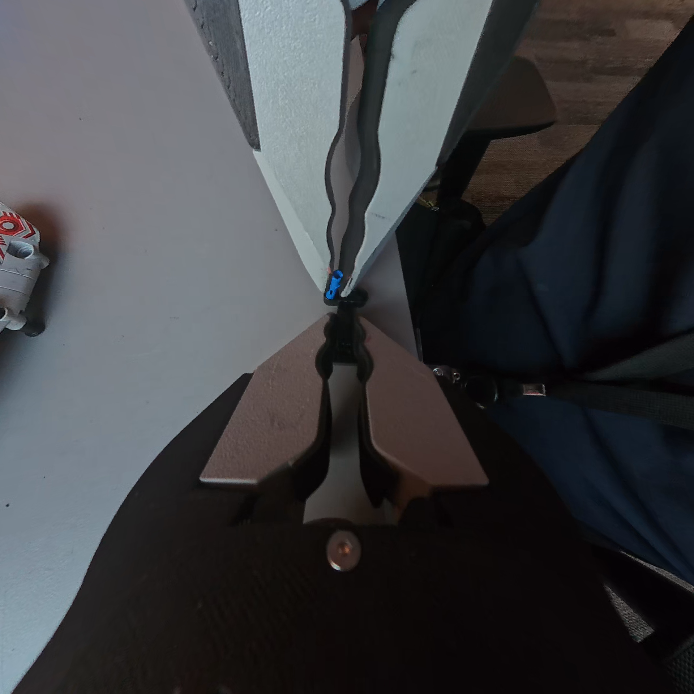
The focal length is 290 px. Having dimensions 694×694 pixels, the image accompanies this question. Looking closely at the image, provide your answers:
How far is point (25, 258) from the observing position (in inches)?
5.22

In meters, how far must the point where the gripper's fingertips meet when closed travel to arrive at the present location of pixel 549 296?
0.149

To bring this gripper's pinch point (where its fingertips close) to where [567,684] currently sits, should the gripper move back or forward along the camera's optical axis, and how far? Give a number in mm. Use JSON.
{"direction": "back", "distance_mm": 115}

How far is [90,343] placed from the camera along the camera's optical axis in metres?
0.139

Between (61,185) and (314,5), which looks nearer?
(314,5)

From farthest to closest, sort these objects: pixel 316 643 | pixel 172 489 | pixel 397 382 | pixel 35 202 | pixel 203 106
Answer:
pixel 203 106, pixel 35 202, pixel 397 382, pixel 172 489, pixel 316 643

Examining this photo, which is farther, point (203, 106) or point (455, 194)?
point (455, 194)

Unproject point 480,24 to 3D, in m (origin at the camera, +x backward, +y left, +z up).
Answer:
(-0.076, -0.035, 0.084)

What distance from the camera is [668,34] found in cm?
152.2

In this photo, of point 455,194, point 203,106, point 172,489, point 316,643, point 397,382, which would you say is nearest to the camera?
point 316,643

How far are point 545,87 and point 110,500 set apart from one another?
529 millimetres

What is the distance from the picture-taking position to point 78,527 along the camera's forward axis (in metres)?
0.121

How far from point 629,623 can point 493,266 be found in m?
0.400

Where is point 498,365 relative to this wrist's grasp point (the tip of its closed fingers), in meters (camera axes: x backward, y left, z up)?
(-0.079, -0.121, -0.030)

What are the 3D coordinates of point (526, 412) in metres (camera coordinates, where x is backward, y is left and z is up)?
(-0.217, -0.134, -0.049)

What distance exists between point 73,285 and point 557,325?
0.927 ft

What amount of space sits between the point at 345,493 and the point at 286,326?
8.6 cm

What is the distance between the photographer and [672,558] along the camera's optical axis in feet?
0.574

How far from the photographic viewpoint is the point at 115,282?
147mm

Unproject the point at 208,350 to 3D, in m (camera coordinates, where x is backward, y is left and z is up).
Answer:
(-0.144, 0.068, -0.002)

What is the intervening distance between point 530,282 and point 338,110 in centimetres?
18.7

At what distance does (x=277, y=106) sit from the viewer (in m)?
0.081

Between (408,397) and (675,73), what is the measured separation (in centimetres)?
23.5

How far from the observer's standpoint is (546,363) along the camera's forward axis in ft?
0.664

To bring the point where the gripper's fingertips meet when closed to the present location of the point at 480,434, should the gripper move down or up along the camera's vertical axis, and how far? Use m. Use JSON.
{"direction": "down", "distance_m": 0.038}

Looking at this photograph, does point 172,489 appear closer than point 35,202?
Yes

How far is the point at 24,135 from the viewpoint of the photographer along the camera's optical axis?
161 mm
